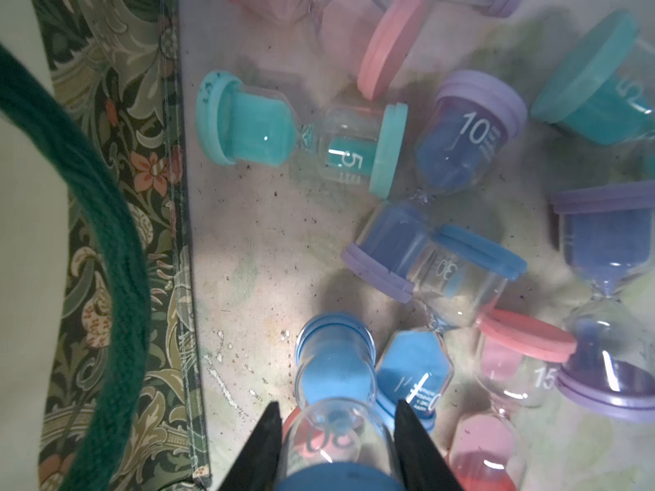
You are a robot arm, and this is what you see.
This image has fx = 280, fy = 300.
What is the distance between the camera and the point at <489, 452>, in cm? 15.4
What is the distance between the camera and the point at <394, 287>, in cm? 13.3
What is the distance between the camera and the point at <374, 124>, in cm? 13.5
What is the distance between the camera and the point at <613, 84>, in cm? 11.7
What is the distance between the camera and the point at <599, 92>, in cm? 11.9
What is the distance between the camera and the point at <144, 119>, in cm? 17.0
